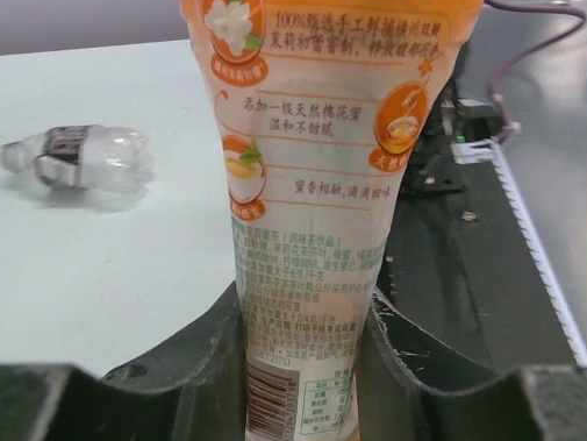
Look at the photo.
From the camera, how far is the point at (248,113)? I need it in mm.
83
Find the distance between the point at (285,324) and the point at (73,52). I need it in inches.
26.9
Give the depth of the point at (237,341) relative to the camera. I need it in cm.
10.0
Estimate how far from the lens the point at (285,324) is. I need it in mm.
106
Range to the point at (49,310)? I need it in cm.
37.9
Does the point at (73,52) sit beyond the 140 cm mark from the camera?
no
